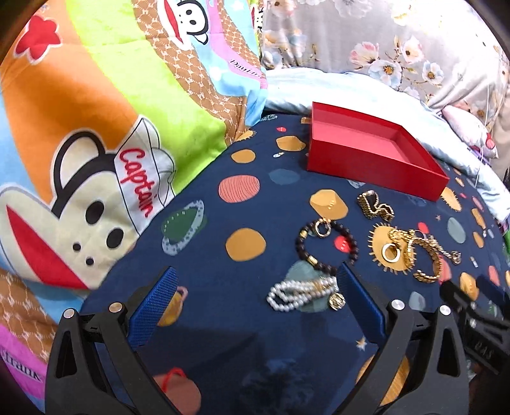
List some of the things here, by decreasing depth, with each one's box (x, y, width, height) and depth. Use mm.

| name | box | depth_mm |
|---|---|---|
| light blue fabric | [190, 0, 76, 126] | 392 |
| red box | [307, 102, 142, 99] | 339 |
| gold chain bracelet | [357, 190, 38, 32] | 206 |
| white pearl bracelet | [266, 277, 73, 35] | 141 |

